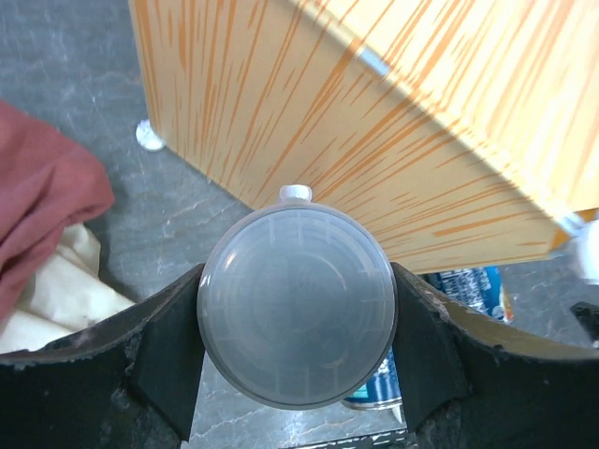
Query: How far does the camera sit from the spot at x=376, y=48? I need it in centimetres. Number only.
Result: 17.0
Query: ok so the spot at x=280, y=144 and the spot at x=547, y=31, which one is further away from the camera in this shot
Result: spot at x=280, y=144
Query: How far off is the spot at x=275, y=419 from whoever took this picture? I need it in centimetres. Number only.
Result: 40.7
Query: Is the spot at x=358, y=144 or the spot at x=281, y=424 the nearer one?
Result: spot at x=358, y=144
